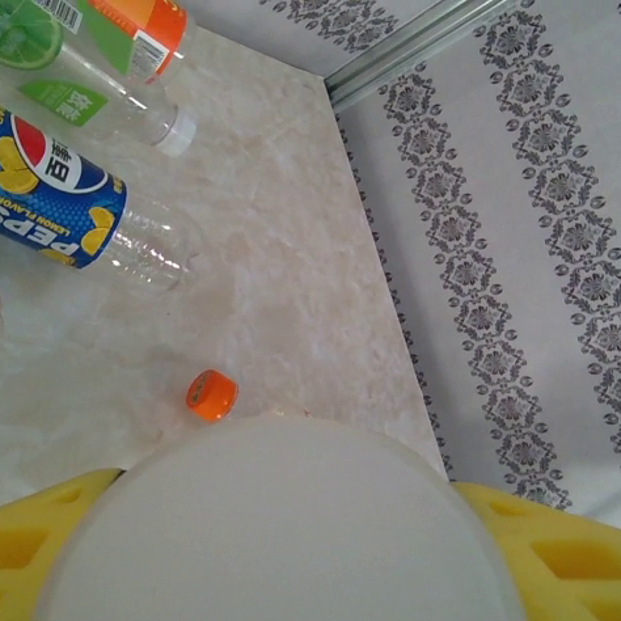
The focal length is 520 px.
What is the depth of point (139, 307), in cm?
34.3
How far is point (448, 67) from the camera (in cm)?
63.2
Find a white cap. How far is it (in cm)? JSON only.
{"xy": [180, 136], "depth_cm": 35.8}
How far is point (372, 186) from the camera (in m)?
0.712
